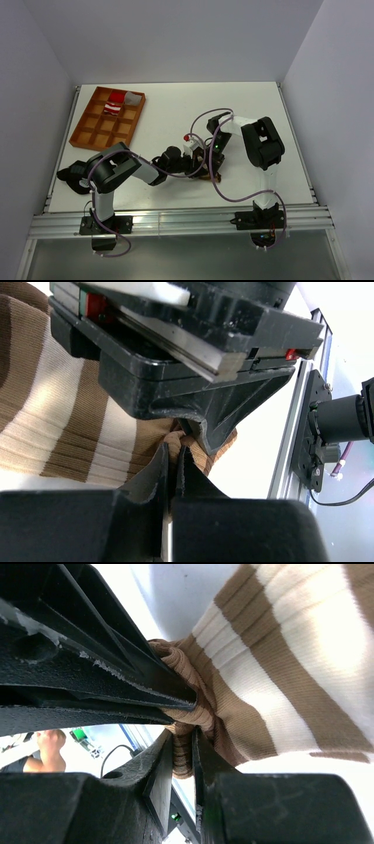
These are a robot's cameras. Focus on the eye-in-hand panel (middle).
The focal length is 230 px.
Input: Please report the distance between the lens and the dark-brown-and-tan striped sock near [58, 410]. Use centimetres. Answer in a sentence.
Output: Along the camera's viewing axis, the dark-brown-and-tan striped sock near [58, 410] is 12.1 cm out.
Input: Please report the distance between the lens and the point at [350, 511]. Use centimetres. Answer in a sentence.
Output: Along the camera's viewing axis, the point at [350, 511] is 39.1 cm out.
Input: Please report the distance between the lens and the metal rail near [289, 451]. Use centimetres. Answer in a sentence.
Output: Along the camera's viewing axis, the metal rail near [289, 451] is 28.8 cm out.
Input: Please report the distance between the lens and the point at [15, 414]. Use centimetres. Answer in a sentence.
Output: Along the camera's viewing axis, the point at [15, 414] is 11.0 cm out.
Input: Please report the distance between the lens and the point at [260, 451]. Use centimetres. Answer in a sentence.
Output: Along the camera's viewing axis, the point at [260, 451] is 25.3 cm out.
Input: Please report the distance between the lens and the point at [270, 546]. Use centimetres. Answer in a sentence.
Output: Along the camera's viewing axis, the point at [270, 546] is 2.9 cm out.
